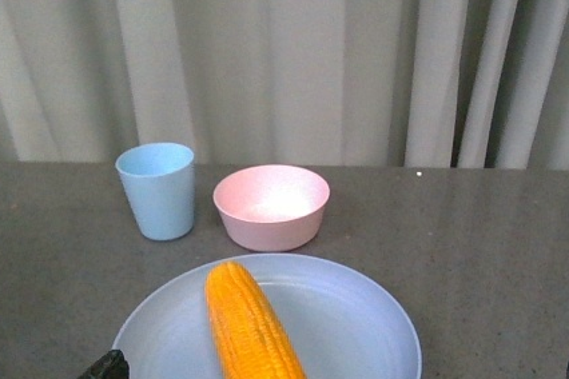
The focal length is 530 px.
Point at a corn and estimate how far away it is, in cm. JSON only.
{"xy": [262, 367], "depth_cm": 34.8}
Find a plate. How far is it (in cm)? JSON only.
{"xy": [353, 338], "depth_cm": 42.8}
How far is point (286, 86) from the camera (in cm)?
64.8
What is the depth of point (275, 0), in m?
0.590
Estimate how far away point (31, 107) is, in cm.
68.6
